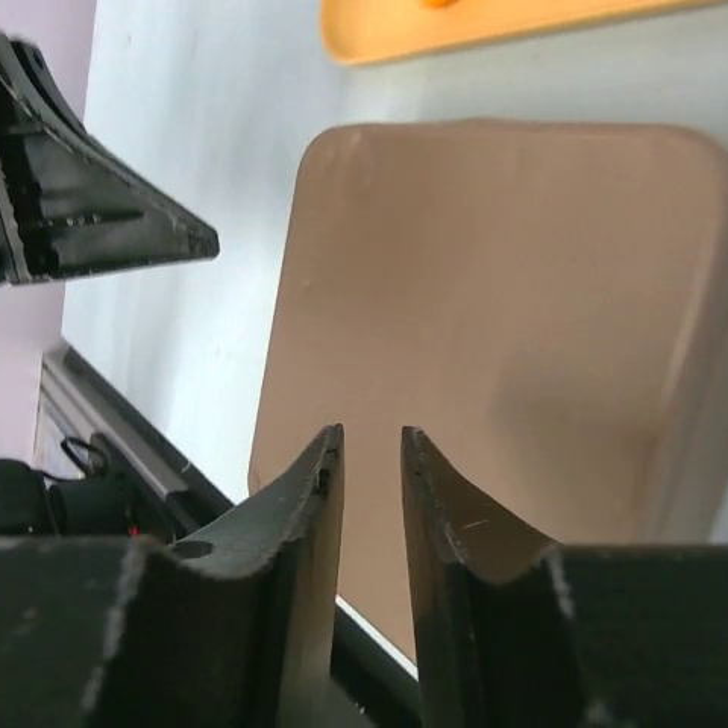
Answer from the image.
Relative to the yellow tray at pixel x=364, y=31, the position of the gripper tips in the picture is lower.
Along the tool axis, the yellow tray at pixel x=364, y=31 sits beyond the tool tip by 25.5cm.
